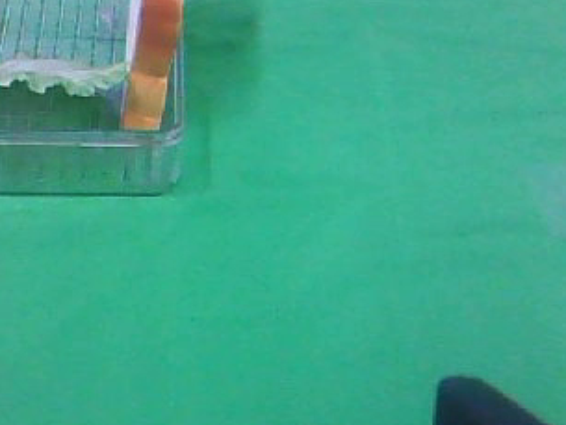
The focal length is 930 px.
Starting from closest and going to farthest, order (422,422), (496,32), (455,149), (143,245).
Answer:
(422,422) → (143,245) → (455,149) → (496,32)

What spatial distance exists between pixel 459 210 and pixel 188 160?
0.449ft

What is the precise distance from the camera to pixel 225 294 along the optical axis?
1.390ft

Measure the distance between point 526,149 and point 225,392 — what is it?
0.715 ft

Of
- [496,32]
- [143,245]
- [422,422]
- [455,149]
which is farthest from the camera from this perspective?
[496,32]

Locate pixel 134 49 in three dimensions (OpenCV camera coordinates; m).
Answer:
(-0.072, -0.080, 0.445)

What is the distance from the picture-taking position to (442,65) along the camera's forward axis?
21.40 inches

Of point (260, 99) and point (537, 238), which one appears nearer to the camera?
point (537, 238)

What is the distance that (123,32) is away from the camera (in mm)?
534

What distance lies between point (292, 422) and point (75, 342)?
99 millimetres

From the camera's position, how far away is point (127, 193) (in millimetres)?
455

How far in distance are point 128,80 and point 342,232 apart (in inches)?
5.10

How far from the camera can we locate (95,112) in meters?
0.48

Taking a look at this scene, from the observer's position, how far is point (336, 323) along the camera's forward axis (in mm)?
421

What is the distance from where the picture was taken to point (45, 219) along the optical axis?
0.44m

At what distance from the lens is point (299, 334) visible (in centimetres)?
41.5

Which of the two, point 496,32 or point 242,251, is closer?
point 242,251

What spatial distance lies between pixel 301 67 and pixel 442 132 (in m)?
0.09

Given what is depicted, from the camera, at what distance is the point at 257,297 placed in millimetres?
425

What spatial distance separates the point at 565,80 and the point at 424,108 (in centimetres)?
8.6

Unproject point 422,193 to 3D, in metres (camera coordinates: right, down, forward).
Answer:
(0.069, -0.009, 0.478)

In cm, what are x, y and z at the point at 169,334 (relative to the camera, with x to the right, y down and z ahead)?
(-5.0, 5.4, 40.6)

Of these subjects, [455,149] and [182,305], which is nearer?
[182,305]
